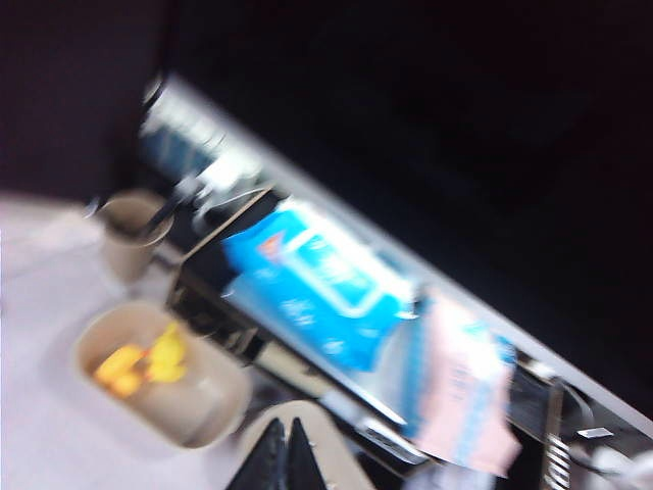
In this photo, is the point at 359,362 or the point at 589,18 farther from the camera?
the point at 359,362

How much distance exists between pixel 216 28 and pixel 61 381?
1.303 feet

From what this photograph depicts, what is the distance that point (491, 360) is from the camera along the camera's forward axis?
20.02 inches

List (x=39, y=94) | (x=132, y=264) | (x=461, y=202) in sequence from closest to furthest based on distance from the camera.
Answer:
(x=461, y=202), (x=39, y=94), (x=132, y=264)

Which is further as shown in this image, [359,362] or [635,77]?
[359,362]

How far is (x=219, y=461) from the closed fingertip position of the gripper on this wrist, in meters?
0.480

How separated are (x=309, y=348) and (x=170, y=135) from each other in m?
0.395

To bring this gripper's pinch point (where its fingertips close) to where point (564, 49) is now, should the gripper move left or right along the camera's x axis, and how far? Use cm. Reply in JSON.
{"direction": "right", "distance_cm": 16.5}

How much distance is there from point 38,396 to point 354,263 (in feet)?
1.193

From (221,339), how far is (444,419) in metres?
0.262

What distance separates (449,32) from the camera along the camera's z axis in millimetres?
336

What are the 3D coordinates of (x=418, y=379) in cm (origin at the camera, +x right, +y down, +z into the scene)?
(9.6, 15.0, 51.4)

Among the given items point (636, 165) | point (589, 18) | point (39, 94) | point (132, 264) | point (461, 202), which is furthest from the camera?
point (132, 264)

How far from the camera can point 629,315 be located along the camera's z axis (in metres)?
0.391

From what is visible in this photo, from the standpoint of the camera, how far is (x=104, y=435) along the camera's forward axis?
1.592 feet

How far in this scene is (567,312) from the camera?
0.415 metres

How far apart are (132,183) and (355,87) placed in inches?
12.34

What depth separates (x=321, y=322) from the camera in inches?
19.49

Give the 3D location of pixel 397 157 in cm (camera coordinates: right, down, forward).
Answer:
(5.7, -7.5, 40.8)

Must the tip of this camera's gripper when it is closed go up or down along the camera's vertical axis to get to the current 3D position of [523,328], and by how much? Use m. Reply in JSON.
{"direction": "down", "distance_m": 0.044}

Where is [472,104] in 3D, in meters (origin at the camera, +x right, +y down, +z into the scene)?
(0.107, -0.106, 0.355)

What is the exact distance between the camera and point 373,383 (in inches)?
20.27

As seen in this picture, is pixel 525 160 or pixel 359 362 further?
pixel 359 362

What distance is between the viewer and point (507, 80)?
0.337 metres

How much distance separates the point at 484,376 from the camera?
19.37 inches

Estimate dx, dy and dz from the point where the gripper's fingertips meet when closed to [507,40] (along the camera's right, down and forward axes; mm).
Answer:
(131, -178, 228)

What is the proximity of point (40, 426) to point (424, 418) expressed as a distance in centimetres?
38.7
